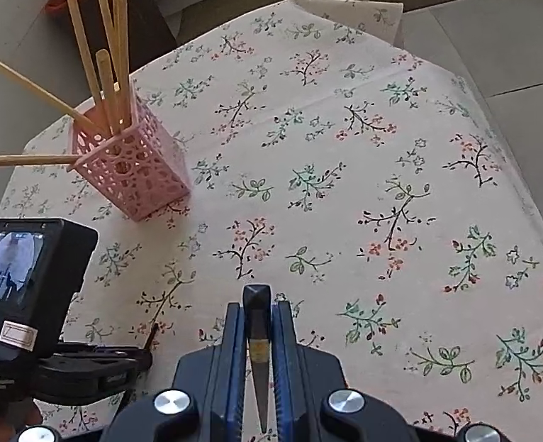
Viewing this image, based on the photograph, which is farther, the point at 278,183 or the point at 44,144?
the point at 44,144

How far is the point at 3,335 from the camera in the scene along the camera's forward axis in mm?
191

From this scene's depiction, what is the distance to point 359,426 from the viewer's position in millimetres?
71

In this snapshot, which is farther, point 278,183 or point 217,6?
point 217,6

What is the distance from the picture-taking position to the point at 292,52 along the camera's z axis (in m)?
0.466

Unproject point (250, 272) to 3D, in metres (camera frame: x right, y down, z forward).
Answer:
(-0.016, 0.040, 0.341)

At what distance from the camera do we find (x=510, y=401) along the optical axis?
0.729 feet

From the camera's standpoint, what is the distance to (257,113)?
0.436 metres

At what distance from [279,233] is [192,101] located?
0.707 ft

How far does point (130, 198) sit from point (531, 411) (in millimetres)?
371

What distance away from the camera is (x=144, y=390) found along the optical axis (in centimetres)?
31.5

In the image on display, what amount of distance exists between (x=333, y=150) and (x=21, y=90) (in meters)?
0.785

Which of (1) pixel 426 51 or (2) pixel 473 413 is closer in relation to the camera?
(2) pixel 473 413

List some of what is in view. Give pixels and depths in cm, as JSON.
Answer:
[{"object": "small table", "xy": [408, 167], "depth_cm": 33.7}, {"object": "holder", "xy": [132, 174], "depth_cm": 37.5}]

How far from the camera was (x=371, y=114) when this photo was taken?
1.247 ft

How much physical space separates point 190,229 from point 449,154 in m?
0.232

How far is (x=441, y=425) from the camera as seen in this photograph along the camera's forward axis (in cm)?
23.3

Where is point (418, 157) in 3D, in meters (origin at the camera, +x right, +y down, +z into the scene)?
(0.119, -0.051, 0.338)
